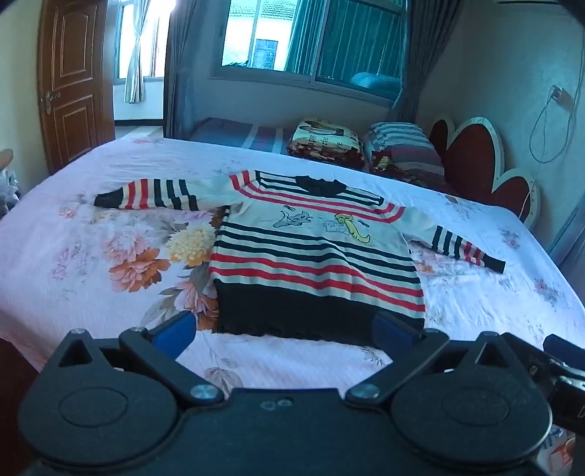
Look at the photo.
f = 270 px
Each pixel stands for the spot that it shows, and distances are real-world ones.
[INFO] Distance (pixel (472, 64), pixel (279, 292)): 248 cm
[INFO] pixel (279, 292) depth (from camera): 46 cm
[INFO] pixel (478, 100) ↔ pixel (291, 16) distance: 210 cm
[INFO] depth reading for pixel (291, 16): 215 cm
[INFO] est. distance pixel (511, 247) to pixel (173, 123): 247 cm
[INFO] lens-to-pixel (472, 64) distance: 146 cm
